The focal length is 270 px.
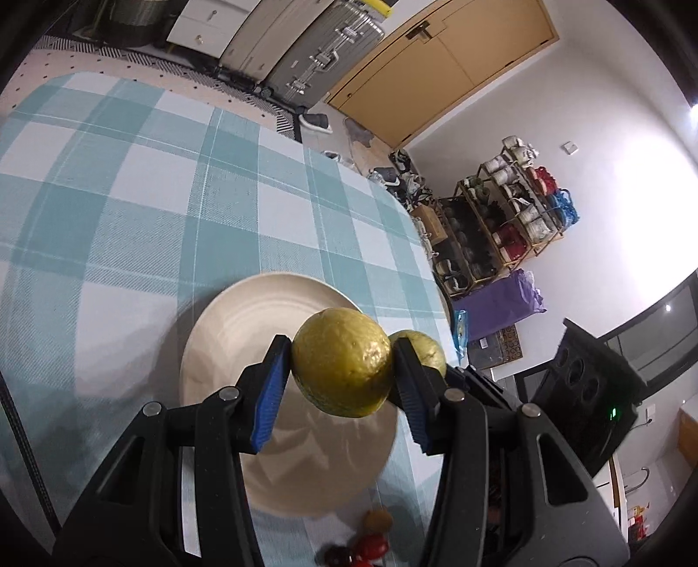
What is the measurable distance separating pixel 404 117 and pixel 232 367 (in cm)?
246.8

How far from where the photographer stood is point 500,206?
1.524 metres

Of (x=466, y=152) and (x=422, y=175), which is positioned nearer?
(x=466, y=152)

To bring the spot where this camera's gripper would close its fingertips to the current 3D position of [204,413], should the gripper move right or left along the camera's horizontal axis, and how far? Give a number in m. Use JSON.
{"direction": "left", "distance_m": 0.040}

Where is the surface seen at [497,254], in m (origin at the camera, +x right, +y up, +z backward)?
(0.934, 0.107, -1.423)

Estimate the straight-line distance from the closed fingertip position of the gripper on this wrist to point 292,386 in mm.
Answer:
96

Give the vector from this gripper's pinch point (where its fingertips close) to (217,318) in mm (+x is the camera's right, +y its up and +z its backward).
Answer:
(-85, 3, -36)

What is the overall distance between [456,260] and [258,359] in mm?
1678

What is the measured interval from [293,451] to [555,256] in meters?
1.846

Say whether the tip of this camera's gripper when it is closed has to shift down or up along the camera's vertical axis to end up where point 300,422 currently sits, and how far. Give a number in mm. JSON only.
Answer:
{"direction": "down", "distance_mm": 84}

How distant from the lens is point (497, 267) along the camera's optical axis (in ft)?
4.879

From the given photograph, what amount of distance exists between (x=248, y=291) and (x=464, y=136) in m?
2.404

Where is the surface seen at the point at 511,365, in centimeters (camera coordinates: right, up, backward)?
(112.4, -61.7, -143.8)

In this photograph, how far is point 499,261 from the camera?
1.441m

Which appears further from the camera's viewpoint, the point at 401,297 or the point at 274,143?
the point at 401,297

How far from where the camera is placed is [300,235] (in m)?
0.290

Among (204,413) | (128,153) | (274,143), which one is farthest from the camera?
(274,143)

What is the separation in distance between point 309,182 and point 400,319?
0.726 feet

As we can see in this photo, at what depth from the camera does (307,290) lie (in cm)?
23.0

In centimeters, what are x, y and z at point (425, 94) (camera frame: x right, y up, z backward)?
(71.2, 152.2, -184.5)

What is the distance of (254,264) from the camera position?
0.231 m

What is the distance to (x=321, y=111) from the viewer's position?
1.678 metres

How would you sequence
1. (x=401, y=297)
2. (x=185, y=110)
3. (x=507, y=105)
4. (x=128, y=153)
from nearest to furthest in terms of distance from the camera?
(x=128, y=153)
(x=185, y=110)
(x=401, y=297)
(x=507, y=105)

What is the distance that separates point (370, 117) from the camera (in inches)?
79.93

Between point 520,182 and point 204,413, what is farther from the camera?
point 520,182

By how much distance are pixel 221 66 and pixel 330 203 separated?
4.347ft

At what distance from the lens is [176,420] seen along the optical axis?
0.062 m
